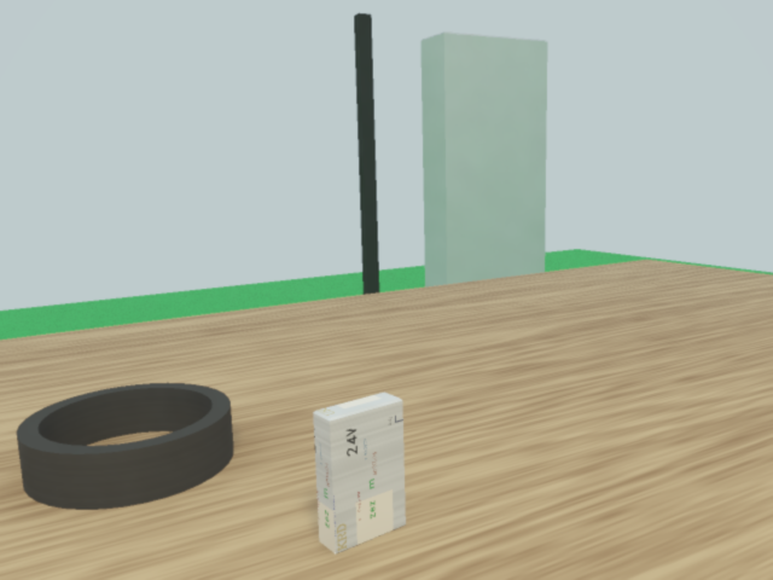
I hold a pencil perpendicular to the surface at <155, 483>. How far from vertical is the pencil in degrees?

90

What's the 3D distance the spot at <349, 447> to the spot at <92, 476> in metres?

0.11

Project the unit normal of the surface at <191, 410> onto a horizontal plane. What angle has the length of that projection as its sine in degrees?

90

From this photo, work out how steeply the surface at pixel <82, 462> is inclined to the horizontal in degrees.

90

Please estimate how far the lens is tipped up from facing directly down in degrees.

80

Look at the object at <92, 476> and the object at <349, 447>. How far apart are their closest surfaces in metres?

0.08

